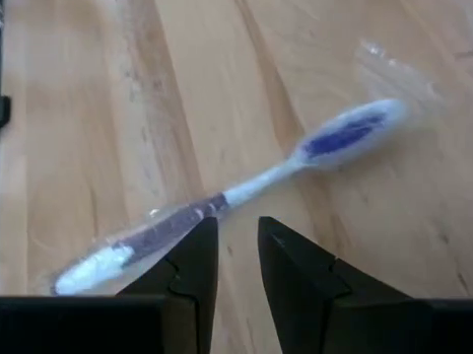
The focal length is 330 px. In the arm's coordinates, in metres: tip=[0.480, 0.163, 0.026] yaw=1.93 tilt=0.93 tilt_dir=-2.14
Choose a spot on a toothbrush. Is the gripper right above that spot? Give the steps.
Toothbrush: at (233, 195)
Going straight down, the gripper lands at: (261, 234)
Error right in the image ≈ -0.010 m
Error up in the image ≈ 0.016 m
Image right, in the arm's axes = (cos(yaw), sin(yaw)) = (cos(1.93), sin(1.93)) = (-0.352, 0.936)
Image up, in the arm's axes = (-sin(yaw), cos(yaw)) = (-0.936, -0.352)
Move = error right × image right + error up × image up = -0.010 × (-0.352, 0.936) + 0.016 × (-0.936, -0.352) = (-0.011, -0.015) m
Target = tip + move = (0.480, 0.163) + (-0.011, -0.015) = (0.469, 0.148) m
Distance to move = √((-0.011)² + (-0.015)²) = 0.019 m
Lined up (within 0.02 m)? 0.019 < 0.02, so yes
